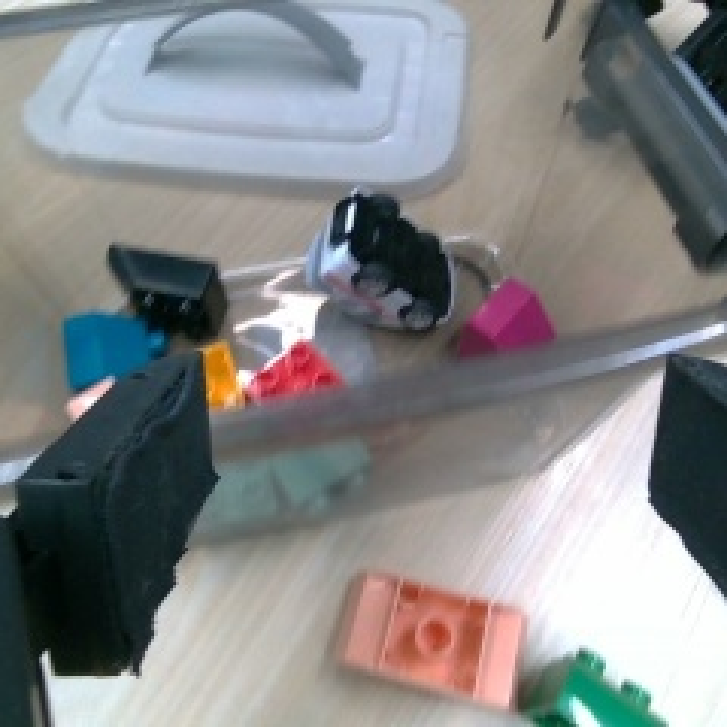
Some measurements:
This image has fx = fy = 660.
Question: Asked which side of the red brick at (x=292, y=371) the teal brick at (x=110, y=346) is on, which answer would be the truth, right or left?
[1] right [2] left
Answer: 2

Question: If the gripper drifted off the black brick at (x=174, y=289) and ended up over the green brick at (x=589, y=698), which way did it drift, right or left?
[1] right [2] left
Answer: 1

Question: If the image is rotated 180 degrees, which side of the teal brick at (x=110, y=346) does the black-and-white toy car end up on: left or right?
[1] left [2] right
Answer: 1

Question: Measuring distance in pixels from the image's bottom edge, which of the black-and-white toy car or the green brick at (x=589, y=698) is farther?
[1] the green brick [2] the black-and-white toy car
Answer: 2

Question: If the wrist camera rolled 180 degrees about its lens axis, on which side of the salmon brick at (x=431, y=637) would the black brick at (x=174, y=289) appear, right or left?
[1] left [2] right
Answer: 2

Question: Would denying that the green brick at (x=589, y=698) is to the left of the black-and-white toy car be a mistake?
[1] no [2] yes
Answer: 1

